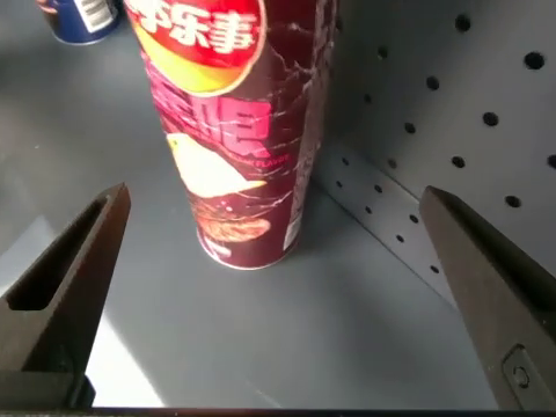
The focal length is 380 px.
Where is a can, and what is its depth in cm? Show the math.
Location: (81, 19)
Edge pixels: (48, 22), (117, 22)
Span in the image = 117 - 48 = 69 px
True span: about 5.9 cm
Depth = focal length * true span / span in the image = 380 * 5.9 / 69 = 32.5 cm
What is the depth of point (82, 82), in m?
0.33
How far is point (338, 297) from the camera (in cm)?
22.9
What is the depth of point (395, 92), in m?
0.17
